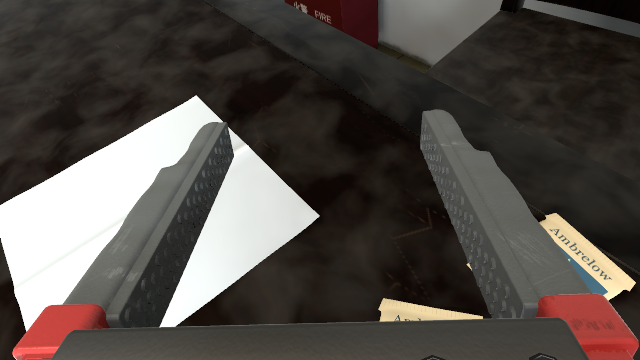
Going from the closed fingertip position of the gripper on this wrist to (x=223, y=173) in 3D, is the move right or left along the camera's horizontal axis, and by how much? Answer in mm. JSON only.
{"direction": "left", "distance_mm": 41}

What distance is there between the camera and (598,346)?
6.7cm

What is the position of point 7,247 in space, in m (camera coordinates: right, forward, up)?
(-0.217, 0.271, -0.047)

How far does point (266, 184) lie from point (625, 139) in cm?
64.0

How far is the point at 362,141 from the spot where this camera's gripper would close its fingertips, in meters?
0.13

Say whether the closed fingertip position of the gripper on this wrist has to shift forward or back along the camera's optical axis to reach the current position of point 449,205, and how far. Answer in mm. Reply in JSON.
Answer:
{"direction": "back", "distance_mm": 44}

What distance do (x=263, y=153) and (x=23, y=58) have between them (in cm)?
33.9

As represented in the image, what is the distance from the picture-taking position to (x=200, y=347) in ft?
0.20

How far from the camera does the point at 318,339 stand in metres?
0.06

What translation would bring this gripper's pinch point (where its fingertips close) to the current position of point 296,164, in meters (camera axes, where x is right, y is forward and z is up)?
(-0.019, 0.118, -0.008)

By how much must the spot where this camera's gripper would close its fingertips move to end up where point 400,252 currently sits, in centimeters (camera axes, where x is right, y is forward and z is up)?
(4.6, 6.4, -6.2)

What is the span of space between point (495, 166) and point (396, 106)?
197 mm

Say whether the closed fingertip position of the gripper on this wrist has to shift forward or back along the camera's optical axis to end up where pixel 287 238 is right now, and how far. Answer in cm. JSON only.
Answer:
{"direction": "forward", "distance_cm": 8.0}

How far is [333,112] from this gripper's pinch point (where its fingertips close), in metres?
0.15

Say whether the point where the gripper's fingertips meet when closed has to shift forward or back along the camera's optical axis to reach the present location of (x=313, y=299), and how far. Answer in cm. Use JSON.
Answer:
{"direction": "forward", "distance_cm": 5.3}

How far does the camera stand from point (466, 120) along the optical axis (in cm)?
29.3

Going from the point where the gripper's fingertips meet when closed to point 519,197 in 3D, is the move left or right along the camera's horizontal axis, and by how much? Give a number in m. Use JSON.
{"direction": "right", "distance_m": 0.051}

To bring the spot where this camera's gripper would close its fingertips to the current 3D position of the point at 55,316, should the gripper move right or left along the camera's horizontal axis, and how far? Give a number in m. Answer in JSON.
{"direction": "left", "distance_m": 0.054}

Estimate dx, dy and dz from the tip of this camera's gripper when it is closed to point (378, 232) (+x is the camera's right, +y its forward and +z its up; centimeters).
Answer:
(3.4, 7.4, -5.2)

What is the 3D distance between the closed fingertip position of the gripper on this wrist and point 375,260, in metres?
0.10
